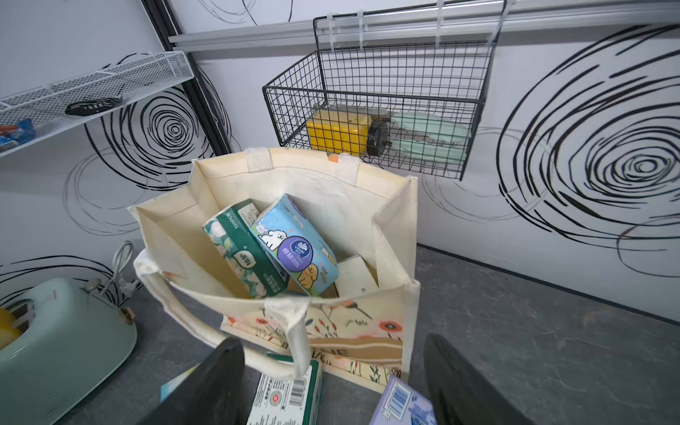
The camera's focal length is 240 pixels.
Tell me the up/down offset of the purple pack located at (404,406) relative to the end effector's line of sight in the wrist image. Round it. Down 27 cm
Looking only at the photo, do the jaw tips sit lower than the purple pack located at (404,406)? No
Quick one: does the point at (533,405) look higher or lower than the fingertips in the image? Lower
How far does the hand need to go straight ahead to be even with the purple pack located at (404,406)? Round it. Around 11 cm
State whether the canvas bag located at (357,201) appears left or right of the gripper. Right
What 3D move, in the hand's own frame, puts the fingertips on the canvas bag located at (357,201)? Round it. Right 3 cm / down 4 cm / forward 23 cm
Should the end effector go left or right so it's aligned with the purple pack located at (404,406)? Right
